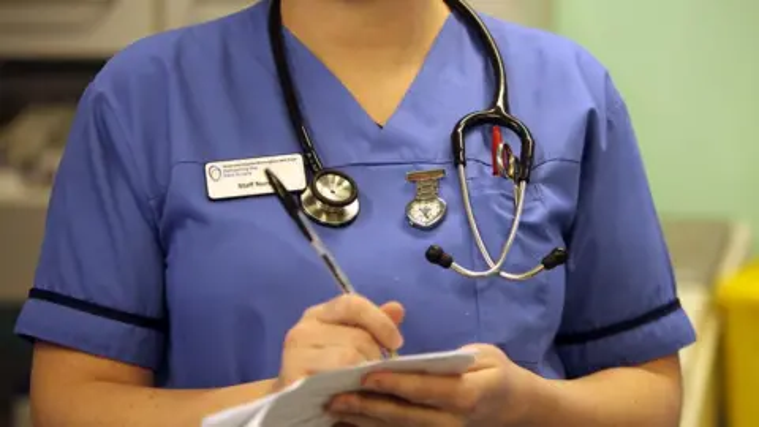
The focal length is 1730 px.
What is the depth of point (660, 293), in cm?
129.0
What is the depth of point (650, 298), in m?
1.287
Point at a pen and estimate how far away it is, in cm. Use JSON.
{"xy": [312, 238], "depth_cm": 115.3}
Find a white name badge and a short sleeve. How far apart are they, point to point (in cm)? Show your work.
White name badge: pixel (253, 176), depth: about 119.9 cm
Short sleeve: pixel (617, 260), depth: about 127.2 cm
Gap across the image: about 26.9 cm
Depth gap = 127.2 - 119.9 = 7.3 cm
Straight-line distance = sqrt(gap across the image^2 + depth gap^2) = sqrt(26.9^2 + 7.3^2) = 27.9 cm
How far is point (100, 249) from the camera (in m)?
1.193
